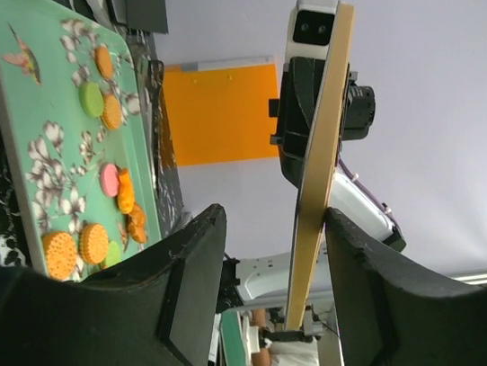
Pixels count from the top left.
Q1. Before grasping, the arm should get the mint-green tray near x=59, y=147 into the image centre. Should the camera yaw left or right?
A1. left

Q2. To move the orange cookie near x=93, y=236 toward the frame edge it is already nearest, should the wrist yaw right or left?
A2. right

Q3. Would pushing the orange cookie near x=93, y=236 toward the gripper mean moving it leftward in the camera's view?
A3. no

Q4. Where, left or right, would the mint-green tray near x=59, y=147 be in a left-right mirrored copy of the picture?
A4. right

